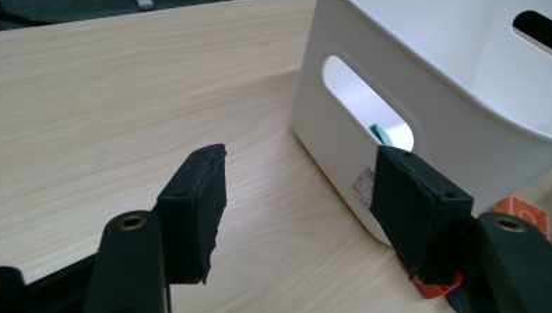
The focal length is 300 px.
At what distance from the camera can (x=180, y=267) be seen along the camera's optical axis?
77mm

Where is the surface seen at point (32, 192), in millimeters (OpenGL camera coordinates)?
(-184, -27, -227)

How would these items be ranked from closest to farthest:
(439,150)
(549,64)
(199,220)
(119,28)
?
(199,220)
(439,150)
(549,64)
(119,28)

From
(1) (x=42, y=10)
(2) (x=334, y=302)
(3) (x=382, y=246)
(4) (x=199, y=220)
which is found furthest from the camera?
(1) (x=42, y=10)

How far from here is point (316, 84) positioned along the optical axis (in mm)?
229

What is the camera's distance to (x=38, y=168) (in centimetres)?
24.0

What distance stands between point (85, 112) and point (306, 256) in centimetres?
23.7

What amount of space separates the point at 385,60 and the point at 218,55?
9.68 inches

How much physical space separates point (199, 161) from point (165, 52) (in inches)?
12.04

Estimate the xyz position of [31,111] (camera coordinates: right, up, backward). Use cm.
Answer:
(-22.2, 4.1, -27.2)

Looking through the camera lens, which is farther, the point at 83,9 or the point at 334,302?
the point at 83,9

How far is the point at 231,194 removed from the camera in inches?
9.88

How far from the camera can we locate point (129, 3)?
60.81 inches

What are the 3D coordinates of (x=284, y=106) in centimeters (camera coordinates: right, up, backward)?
(0.9, 5.3, -32.3)

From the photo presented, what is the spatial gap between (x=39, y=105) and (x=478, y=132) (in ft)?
1.122

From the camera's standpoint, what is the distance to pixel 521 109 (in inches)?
12.98

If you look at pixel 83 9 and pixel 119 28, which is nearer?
pixel 119 28

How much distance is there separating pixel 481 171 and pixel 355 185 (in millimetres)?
92

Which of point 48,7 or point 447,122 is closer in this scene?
point 447,122

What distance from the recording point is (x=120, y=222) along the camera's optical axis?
6.9 cm

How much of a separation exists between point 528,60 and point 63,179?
17.79 inches

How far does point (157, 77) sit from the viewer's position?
0.322 m

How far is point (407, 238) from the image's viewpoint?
80 millimetres
